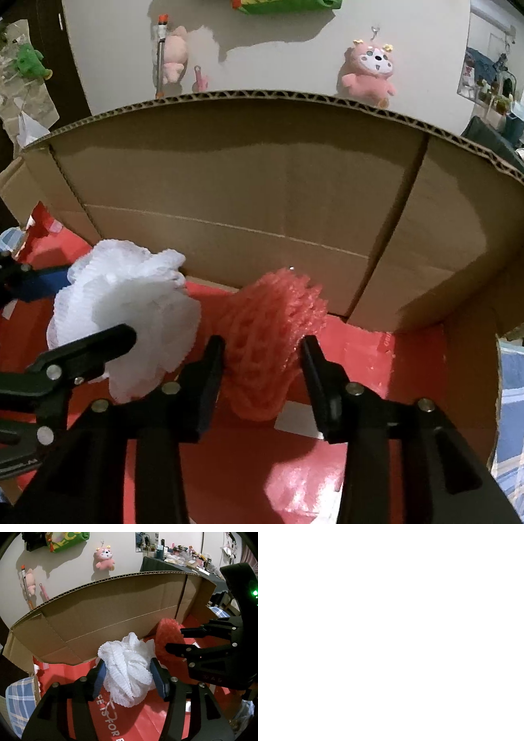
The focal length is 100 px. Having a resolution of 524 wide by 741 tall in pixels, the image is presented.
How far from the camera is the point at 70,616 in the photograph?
101 mm

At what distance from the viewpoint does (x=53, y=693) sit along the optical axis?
51mm

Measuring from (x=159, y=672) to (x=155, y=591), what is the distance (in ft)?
0.344

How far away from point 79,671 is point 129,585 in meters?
0.170

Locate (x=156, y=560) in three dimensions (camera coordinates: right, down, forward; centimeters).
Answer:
(26.3, -67.2, 69.4)

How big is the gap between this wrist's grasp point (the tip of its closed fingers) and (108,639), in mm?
51

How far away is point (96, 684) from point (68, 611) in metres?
0.082

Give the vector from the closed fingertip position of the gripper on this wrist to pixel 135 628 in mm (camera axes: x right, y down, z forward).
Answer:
(13, -45, 39)

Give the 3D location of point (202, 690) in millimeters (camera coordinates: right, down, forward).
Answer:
(59, 44, 53)

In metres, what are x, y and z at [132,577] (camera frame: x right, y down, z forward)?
(0.004, -0.064, 0.098)

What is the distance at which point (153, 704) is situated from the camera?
128mm

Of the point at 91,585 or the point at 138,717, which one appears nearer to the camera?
the point at 91,585

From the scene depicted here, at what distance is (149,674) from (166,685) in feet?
0.119

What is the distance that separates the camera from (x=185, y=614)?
209 millimetres

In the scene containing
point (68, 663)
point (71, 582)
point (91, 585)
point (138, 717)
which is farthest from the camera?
point (71, 582)

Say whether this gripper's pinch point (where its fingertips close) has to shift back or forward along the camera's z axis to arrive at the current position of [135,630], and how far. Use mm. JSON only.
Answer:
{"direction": "forward", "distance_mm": 42}

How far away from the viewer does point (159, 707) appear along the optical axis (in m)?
0.124

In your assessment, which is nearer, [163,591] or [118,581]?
[118,581]

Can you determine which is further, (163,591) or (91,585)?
(163,591)

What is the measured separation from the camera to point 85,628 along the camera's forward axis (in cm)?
12.4

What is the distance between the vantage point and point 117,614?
0.130 metres

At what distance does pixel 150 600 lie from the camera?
135 millimetres

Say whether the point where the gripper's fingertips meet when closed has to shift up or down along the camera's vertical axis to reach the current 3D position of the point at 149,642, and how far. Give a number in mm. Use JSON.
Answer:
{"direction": "up", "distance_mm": 23}

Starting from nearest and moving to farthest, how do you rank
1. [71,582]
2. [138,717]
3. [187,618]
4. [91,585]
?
[91,585]
[138,717]
[187,618]
[71,582]

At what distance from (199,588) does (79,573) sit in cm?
93.1

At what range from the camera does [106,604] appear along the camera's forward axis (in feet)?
0.369

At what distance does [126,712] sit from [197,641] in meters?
0.216
